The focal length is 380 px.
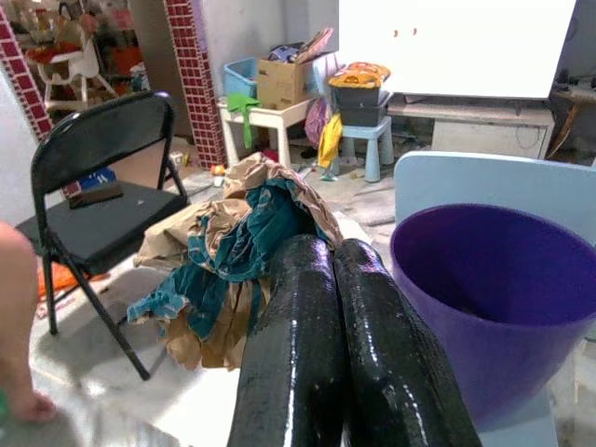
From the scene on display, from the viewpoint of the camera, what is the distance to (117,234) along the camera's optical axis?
40.06 inches

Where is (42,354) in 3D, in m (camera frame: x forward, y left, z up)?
(1.178, 0.810, -0.405)

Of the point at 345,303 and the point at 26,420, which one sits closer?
the point at 345,303

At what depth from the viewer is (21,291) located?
852mm

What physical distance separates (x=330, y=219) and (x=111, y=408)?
1.133 metres

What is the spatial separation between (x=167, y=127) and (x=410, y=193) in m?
0.724

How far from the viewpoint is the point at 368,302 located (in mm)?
65

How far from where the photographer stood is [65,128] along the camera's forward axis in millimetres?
798

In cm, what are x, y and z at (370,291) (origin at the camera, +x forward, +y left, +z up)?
(6.8, -1.2, -1.2)

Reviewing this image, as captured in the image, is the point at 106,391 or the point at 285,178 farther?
the point at 106,391

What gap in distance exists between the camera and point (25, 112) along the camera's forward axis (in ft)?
4.176

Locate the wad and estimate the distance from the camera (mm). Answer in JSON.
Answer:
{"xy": [243, 242], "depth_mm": 112}

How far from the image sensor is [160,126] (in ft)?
3.524

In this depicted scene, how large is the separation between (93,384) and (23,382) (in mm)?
167

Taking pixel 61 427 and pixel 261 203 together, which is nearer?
pixel 261 203

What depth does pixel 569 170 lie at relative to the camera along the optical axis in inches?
24.96

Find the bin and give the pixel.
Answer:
[494, 280]

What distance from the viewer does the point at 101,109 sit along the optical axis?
0.853 m

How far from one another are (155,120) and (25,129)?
0.591 metres
